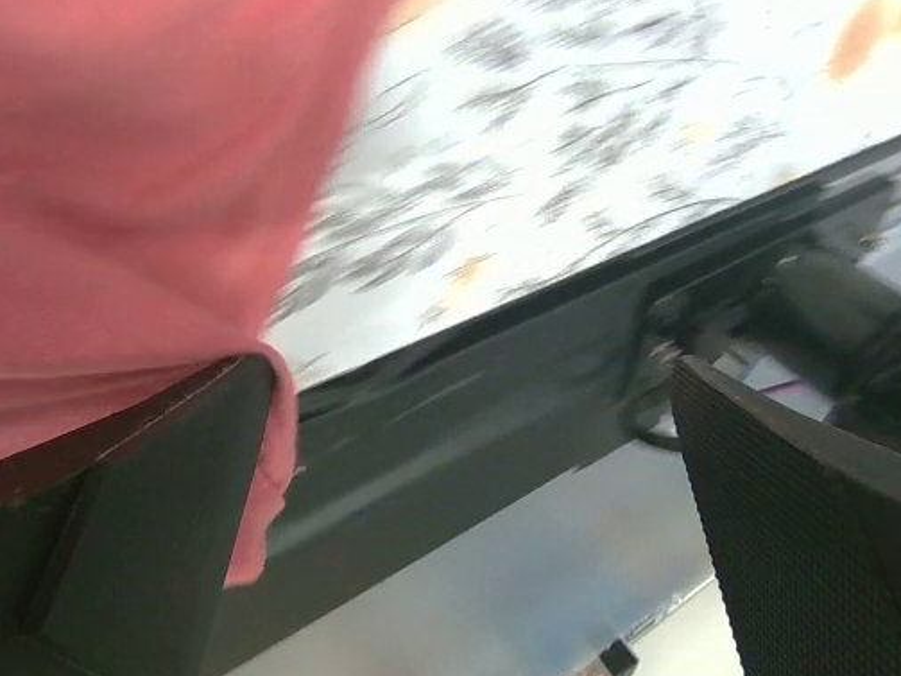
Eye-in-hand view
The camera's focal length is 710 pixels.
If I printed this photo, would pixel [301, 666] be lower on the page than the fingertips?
yes
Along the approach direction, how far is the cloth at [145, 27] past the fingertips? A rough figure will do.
4 cm
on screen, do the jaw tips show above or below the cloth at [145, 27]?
below
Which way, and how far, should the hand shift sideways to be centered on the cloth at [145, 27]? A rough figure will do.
6 cm left
